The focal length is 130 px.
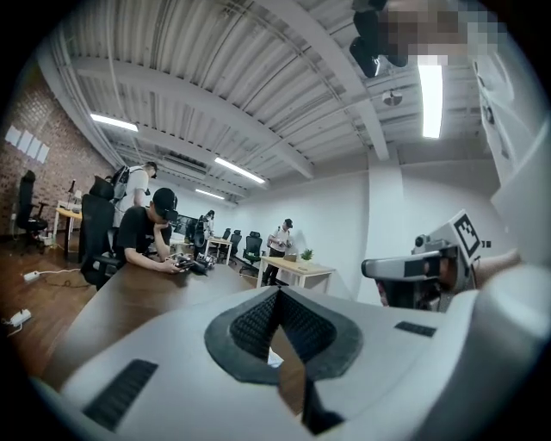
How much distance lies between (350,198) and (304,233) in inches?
47.63

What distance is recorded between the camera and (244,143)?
2.565m

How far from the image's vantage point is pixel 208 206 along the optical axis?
5.093m

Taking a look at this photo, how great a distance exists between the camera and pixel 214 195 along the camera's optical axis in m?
4.945

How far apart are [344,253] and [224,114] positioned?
2995mm

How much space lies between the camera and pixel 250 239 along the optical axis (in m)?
3.723

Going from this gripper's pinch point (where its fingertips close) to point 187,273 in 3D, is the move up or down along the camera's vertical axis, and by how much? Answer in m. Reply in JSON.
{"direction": "down", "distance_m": 0.289}

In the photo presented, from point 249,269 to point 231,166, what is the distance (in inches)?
109.04

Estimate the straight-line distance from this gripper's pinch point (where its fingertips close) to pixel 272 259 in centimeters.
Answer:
213.0

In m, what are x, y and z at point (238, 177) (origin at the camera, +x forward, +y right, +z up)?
(4.212, -1.285, 1.493)

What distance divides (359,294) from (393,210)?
1327mm

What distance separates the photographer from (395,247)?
1.410m

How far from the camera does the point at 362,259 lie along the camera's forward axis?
1.881m

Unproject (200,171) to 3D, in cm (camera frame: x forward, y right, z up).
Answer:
(356.1, -237.3, 152.1)

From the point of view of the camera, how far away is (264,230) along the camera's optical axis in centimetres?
383.4

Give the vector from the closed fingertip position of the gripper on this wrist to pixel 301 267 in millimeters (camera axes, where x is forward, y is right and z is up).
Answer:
(1754, 368, -648)

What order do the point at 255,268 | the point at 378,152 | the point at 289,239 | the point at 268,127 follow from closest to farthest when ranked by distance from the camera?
the point at 378,152 → the point at 268,127 → the point at 289,239 → the point at 255,268

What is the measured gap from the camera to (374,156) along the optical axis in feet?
5.895

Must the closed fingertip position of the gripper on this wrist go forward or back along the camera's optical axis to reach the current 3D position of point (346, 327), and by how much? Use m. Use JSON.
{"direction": "back", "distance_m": 0.060}

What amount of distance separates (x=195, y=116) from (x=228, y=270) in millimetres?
2771

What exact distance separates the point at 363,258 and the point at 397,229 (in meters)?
0.711

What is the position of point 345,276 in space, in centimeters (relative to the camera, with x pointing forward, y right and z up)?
(201.4, 120.2, -96.7)

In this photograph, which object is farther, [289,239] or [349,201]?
[289,239]

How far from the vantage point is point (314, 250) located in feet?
8.399

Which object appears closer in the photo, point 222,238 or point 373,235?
point 373,235

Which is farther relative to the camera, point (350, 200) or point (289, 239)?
point (289, 239)

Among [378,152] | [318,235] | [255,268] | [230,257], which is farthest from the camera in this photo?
[230,257]
